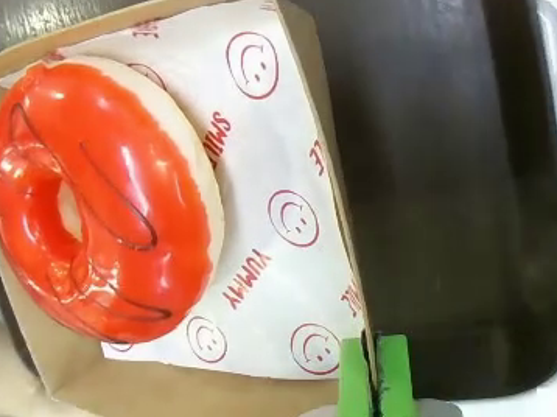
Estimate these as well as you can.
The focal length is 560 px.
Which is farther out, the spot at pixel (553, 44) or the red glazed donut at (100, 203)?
the spot at pixel (553, 44)
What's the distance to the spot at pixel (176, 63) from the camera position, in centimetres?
about 16.1 cm
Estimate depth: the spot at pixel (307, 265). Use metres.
about 0.174 m
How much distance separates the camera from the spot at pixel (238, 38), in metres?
about 0.154 m
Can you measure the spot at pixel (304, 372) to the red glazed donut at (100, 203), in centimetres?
about 9.4 cm
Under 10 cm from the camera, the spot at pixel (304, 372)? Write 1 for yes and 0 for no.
0
